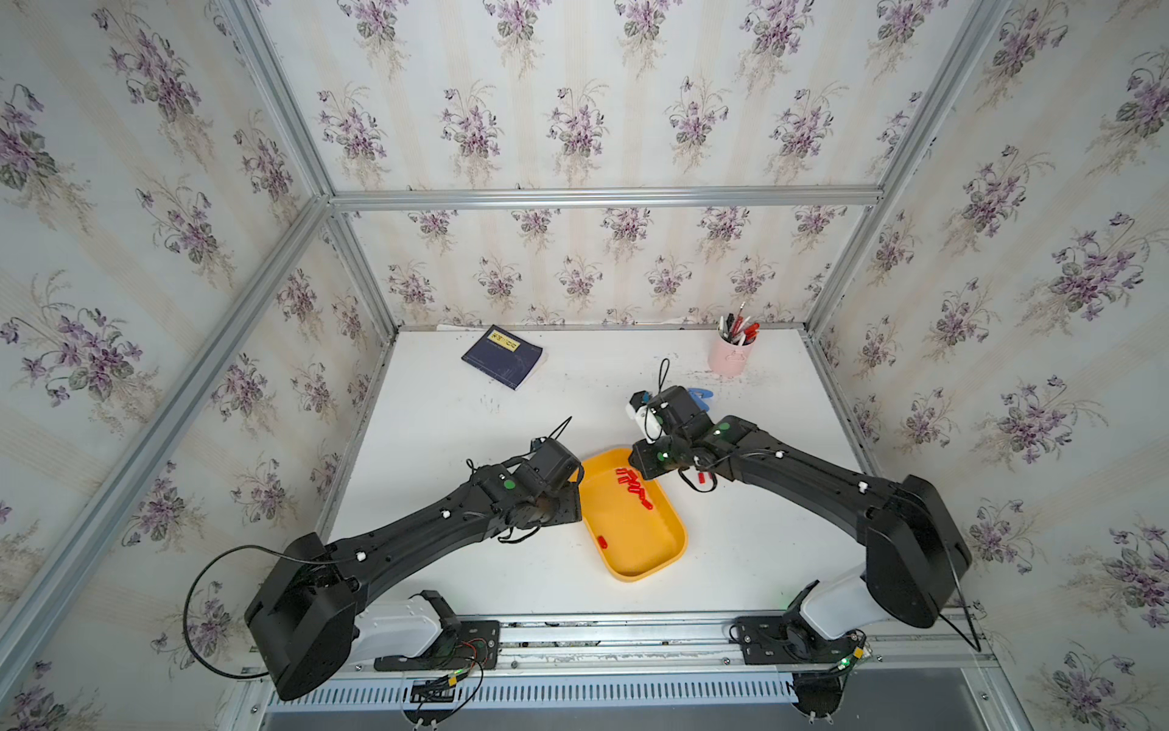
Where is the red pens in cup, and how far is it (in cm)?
(737, 328), 108.6 cm
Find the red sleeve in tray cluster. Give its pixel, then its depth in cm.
(626, 476), 94.4 cm
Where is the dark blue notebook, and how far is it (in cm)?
(512, 360), 114.1 cm
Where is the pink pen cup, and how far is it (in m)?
(726, 360), 1.076 m
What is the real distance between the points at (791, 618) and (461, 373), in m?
0.87
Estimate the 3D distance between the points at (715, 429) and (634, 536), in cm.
34.6
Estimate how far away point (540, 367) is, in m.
1.14
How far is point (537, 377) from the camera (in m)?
1.12
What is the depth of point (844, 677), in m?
0.71
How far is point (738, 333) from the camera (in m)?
1.09
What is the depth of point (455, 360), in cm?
116.2
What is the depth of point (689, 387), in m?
1.10
